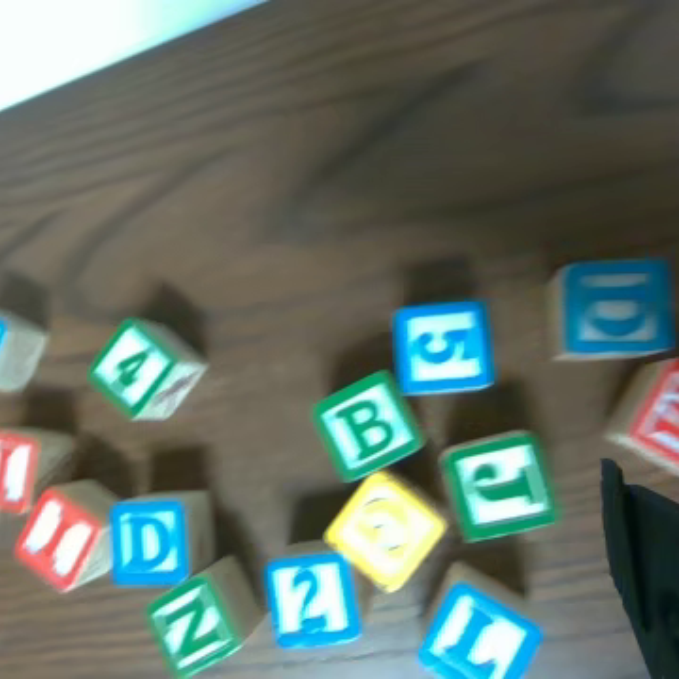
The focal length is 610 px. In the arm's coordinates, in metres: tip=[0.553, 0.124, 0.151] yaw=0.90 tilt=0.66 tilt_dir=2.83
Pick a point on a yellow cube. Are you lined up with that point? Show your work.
Yellow cube: pixel (385, 530)
Where the gripper would land if it went straight down: (372, 501)
Gap right in the picture ≈ 0.005 m
Gap up in the picture ≈ -0.009 m
Picture right, in the arm's axes = (cos(yaw), sin(yaw)) = (cos(0.90), sin(0.90)) = (0.622, 0.783)
Picture up, in the arm's axes = (-sin(yaw), cos(yaw)) = (-0.783, 0.622)
Move = gap right × picture right + gap up × picture up = 0.005 × (0.622, 0.783) + (-0.009) × (-0.783, 0.622) = (0.010, -0.002) m
Target = tip + move = (0.553, 0.124) + (0.010, -0.002) = (0.563, 0.122) m
Distance to move = √(0.010² + (-0.002)²) = 0.010 m
Lined up (within 0.02 m)? 0.010 < 0.02, so yes
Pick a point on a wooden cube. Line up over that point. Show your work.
Wooden cube: pixel (63, 547)
Where the gripper would land if it went straight down: (372, 501)
Gap right in the picture ≈ -0.121 m
Gap up in the picture ≈ -0.021 m
Picture right, in the arm's axes = (cos(yaw), sin(yaw)) = (cos(0.90), sin(0.90)) = (0.622, 0.783)
Picture up, in the arm's axes = (-sin(yaw), cos(yaw)) = (-0.783, 0.622)
Move = gap right × picture right + gap up × picture up = -0.121 × (0.622, 0.783) + (-0.021) × (-0.783, 0.622) = (-0.059, -0.108) m
Target = tip + move = (0.553, 0.124) + (-0.059, -0.108) = (0.494, 0.016) m
Distance to move = √((-0.059)² + (-0.108)²) = 0.123 m
Lined up already (within 0.02 m)? 0.123 ≥ 0.02, so no
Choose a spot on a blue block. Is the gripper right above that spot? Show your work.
Blue block: pixel (440, 331)
Where the gripper would land if it went straight down: (372, 501)
Gap right in the picture ≈ 0.025 m
Gap up in the picture ≈ 0.058 m
Picture right, in the arm's axes = (cos(yaw), sin(yaw)) = (cos(0.90), sin(0.90)) = (0.622, 0.783)
Picture up, in the arm's axes = (-sin(yaw), cos(yaw)) = (-0.783, 0.622)
Move = gap right × picture right + gap up × picture up = 0.025 × (0.622, 0.783) + 0.058 × (-0.783, 0.622) = (-0.030, 0.056) m
Target = tip + move = (0.553, 0.124) + (-0.030, 0.056) = (0.523, 0.180) m
Distance to move = √((-0.030)² + 0.056²) = 0.064 m
Lined up (within 0.02 m)? 0.064 ≥ 0.02, so no
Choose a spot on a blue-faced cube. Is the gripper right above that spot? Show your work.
Blue-faced cube: pixel (612, 295)
Where the gripper would land if it went straight down: (372, 501)
Gap right in the picture ≈ 0.080 m
Gap up in the picture ≈ 0.068 m
Picture right, in the arm's axes = (cos(yaw), sin(yaw)) = (cos(0.90), sin(0.90)) = (0.622, 0.783)
Picture up, in the arm's axes = (-sin(yaw), cos(yaw)) = (-0.783, 0.622)
Move = gap right × picture right + gap up × picture up = 0.080 × (0.622, 0.783) + 0.068 × (-0.783, 0.622) = (-0.003, 0.105) m
Target = tip + move = (0.553, 0.124) + (-0.003, 0.105) = (0.550, 0.229) m
Distance to move = √((-0.003)² + 0.105²) = 0.105 m
Lined up (within 0.02 m)? 0.105 ≥ 0.02, so no
